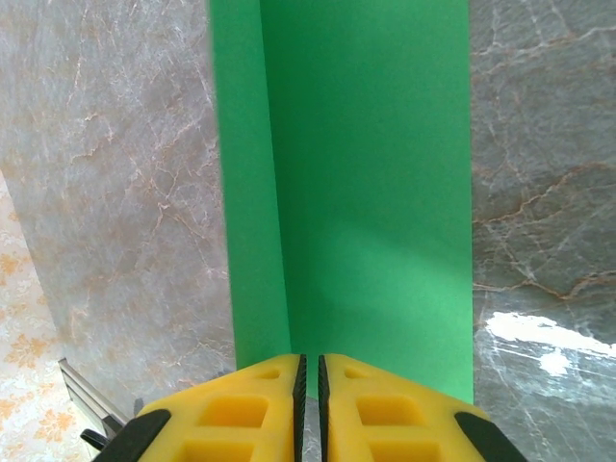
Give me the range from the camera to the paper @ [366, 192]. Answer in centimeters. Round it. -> About 12 centimeters.
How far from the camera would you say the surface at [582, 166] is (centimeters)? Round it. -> About 8 centimeters.
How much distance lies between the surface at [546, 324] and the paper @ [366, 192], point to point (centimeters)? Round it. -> About 6 centimeters.
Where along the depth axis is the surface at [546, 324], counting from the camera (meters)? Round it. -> About 0.10 meters.
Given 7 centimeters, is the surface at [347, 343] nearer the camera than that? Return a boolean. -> False
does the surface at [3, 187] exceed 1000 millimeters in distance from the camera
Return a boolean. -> False
